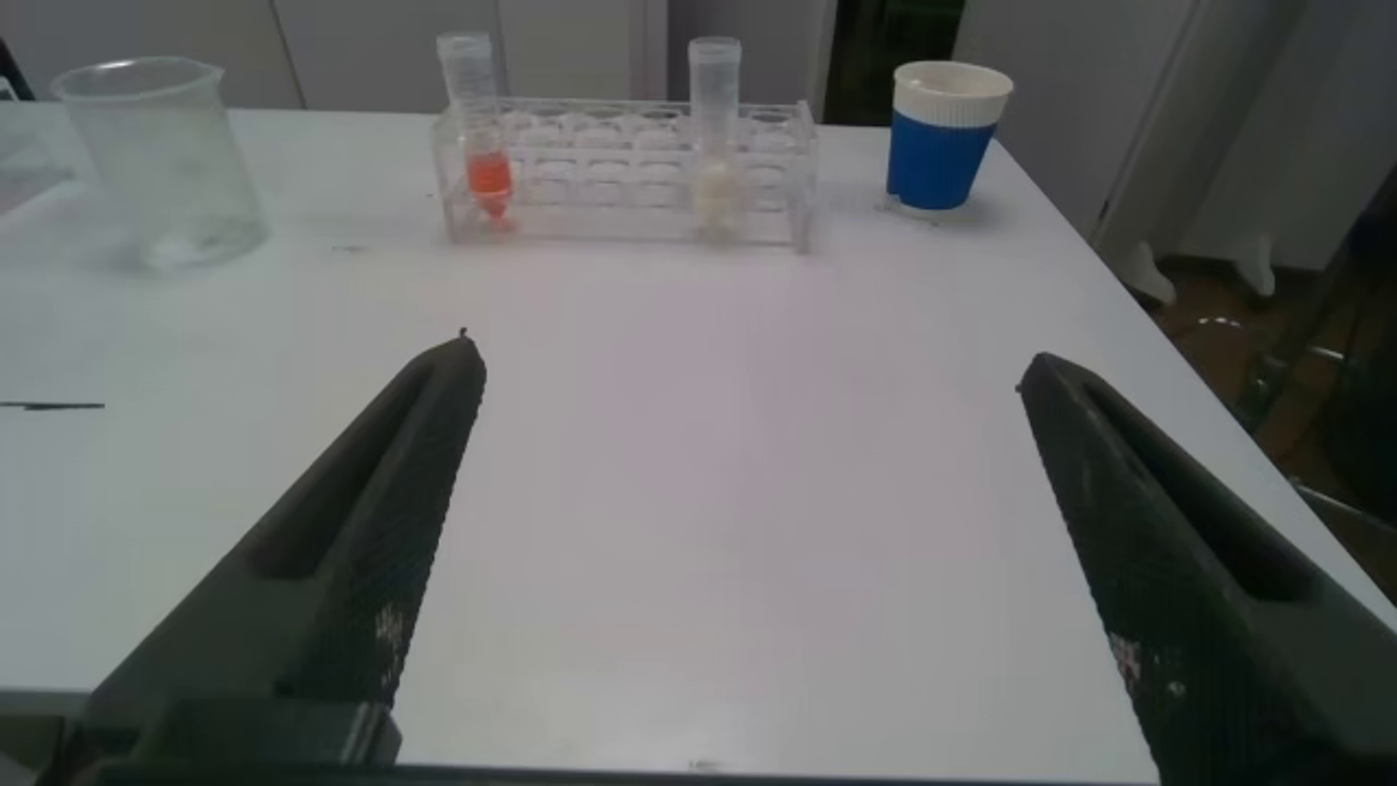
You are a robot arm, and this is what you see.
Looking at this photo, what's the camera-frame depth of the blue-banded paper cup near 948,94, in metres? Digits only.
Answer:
0.444
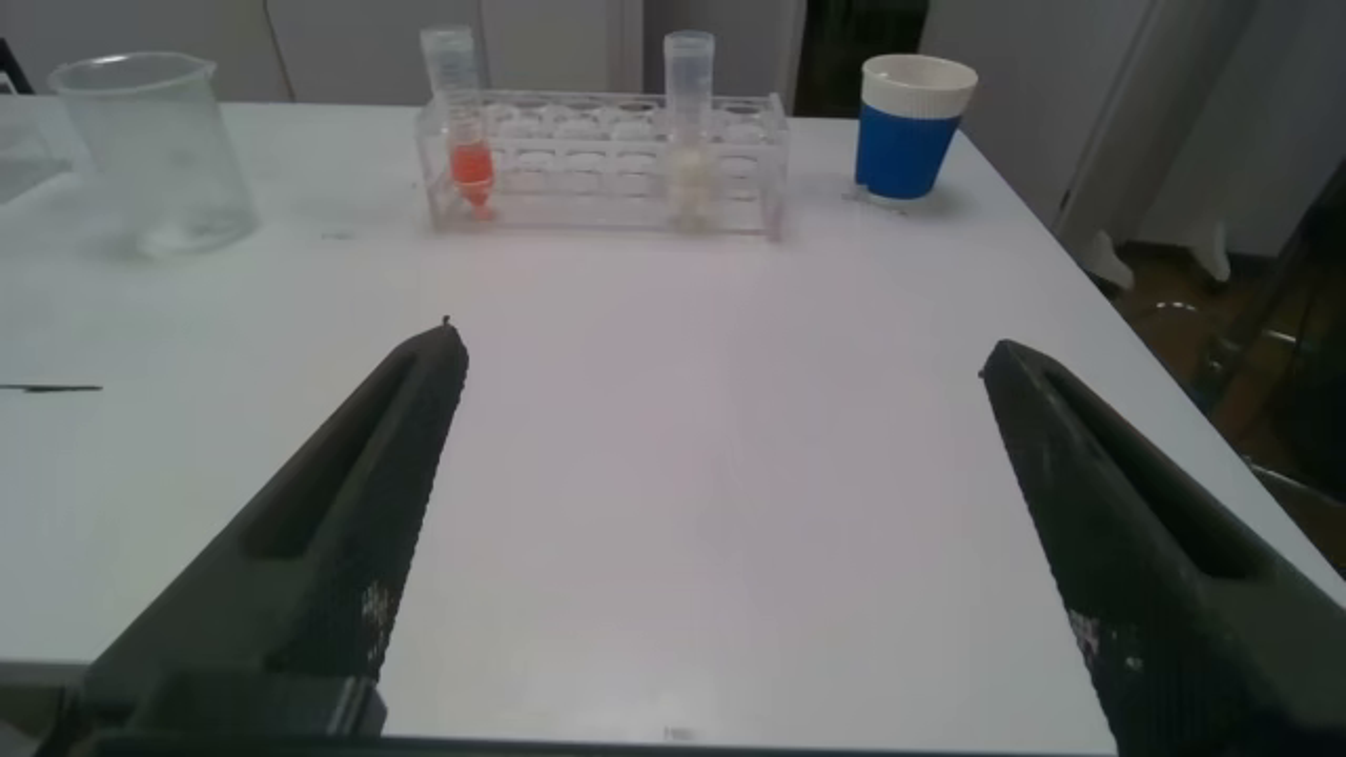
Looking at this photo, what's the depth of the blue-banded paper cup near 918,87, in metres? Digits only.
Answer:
0.491
